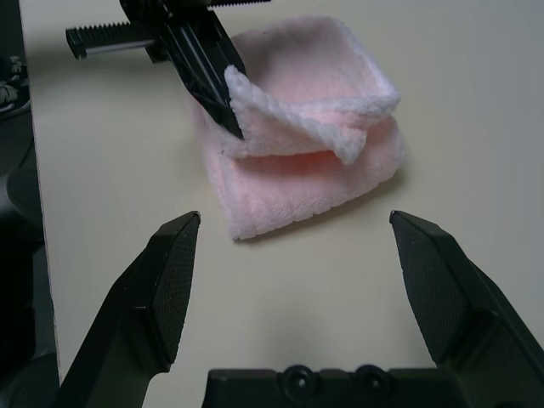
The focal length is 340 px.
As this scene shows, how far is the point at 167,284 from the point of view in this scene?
91 millimetres

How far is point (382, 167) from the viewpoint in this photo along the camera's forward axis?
0.252 meters

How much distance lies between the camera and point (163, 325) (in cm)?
8.6

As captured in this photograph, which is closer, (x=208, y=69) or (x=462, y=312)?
(x=462, y=312)

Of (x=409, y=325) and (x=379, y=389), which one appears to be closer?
(x=379, y=389)

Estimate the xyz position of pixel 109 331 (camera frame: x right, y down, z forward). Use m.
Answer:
(-0.035, 0.028, 0.073)

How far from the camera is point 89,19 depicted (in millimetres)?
351

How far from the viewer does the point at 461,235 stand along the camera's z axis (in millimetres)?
254

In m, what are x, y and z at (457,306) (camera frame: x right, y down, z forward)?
(0.046, 0.025, 0.080)

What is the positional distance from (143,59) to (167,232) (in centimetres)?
28.9

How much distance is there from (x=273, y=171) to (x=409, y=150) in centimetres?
12.5

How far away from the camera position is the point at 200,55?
0.200m

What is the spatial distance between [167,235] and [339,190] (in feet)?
0.563

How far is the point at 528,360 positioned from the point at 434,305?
26 millimetres

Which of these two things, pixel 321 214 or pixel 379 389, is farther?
pixel 321 214

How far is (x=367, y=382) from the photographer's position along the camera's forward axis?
2.45 inches

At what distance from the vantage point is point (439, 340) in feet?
0.285

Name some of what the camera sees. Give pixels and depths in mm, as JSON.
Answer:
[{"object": "towel", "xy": [307, 161], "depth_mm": 252}]
